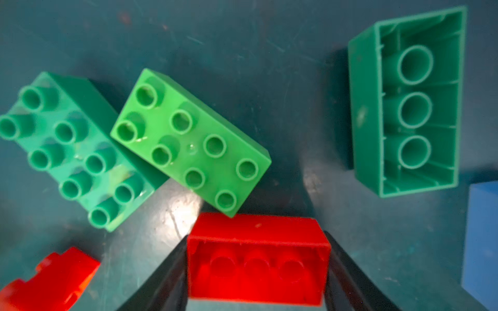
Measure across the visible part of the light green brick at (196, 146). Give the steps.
Actual size ~ 6.4 cm
Edges: (128, 98), (254, 187)
Apparent size = sqrt((254 - 128)**2 + (187 - 98)**2) = 154 px
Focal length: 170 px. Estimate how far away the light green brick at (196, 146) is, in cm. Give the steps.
Distance = focal length * actual size / apparent size = 170 * 6.4 / 154 = 7.1 cm
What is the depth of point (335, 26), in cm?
8.5
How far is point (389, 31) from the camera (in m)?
0.069
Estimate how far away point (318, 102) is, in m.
0.092
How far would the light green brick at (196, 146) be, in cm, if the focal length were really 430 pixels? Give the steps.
Distance = focal length * actual size / apparent size = 430 * 6.4 / 154 = 17.9 cm
